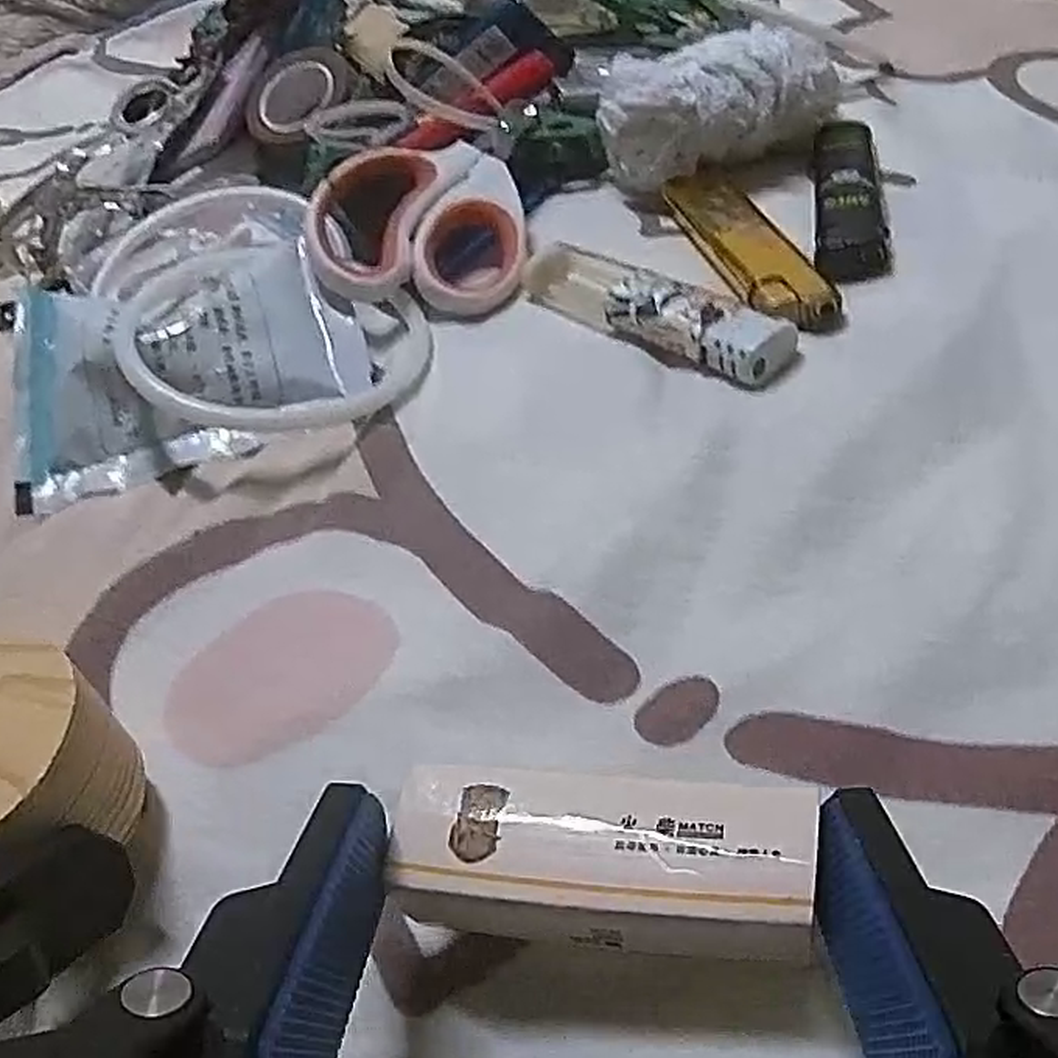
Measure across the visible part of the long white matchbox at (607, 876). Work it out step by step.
Actual size ≈ 2.2 cm
Edge pixels: (603, 947), (613, 773)
Size in the image = √((613 - 603)² + (947 - 773)²) = 174 px
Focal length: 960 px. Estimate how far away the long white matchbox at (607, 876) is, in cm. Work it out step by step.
Distance = focal length · actual size / size in the image = 960 · 2.2 / 174 = 12.1 cm
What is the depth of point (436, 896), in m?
0.114
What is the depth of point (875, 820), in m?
0.106
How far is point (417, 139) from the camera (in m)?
0.269
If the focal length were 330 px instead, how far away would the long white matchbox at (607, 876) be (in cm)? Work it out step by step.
Distance = focal length · actual size / size in the image = 330 · 2.2 / 174 = 4.2 cm
